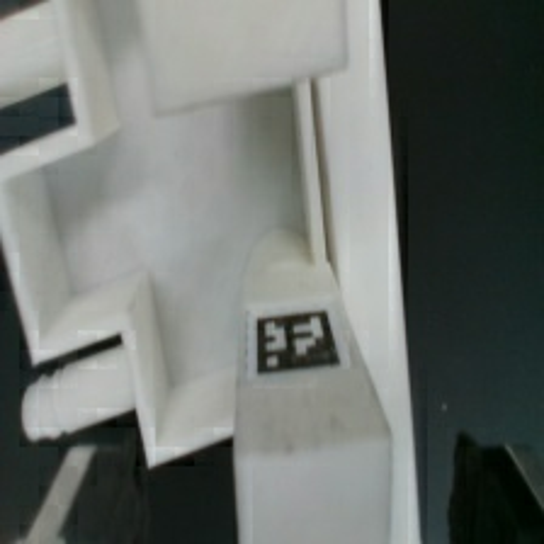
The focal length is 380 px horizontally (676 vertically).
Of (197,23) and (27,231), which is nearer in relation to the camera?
(197,23)

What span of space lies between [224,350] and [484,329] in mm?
113

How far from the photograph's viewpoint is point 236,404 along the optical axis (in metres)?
0.09

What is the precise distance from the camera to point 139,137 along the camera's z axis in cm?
14.6

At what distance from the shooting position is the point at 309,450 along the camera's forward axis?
0.244 ft

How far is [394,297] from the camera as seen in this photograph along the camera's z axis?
0.434ft

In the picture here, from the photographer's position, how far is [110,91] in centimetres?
13.8

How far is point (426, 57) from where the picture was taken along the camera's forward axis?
0.15m

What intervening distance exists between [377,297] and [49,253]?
4.70 inches

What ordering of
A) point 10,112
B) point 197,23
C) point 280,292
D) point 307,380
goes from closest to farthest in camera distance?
point 197,23 → point 307,380 → point 280,292 → point 10,112

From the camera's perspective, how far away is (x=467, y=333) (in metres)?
0.17

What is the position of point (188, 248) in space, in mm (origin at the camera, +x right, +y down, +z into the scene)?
(-35, -4, 154)

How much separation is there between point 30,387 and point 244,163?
0.313ft

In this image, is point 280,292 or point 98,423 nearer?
point 280,292

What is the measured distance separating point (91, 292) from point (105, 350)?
15 mm

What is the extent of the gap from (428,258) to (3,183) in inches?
6.13

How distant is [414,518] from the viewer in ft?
0.50

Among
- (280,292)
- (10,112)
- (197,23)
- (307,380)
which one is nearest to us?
(197,23)

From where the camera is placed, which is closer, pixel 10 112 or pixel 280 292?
pixel 280 292

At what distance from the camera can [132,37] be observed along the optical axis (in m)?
0.14

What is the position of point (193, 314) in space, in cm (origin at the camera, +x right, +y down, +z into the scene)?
(-3.4, 1.1, 15.9)

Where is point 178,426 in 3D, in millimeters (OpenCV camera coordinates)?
(-37, 34, 146)

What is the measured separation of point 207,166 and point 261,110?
24 mm
